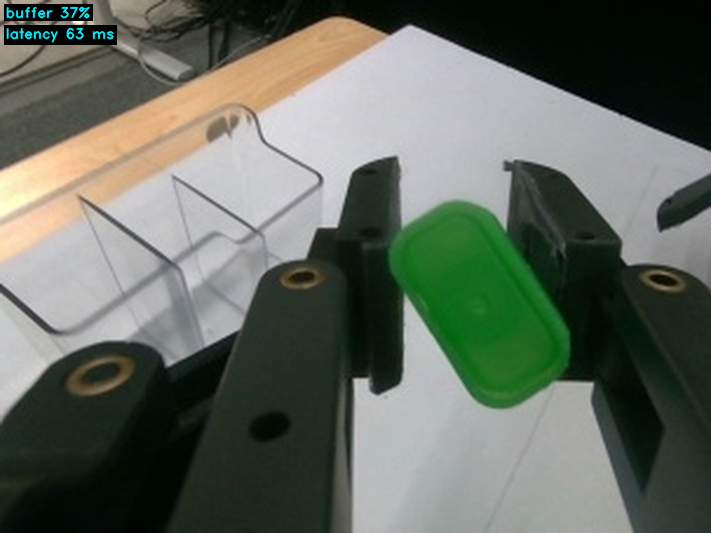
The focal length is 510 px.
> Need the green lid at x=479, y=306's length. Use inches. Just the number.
1.3
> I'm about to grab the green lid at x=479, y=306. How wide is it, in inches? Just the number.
0.7
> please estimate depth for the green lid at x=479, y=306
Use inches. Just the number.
3.2
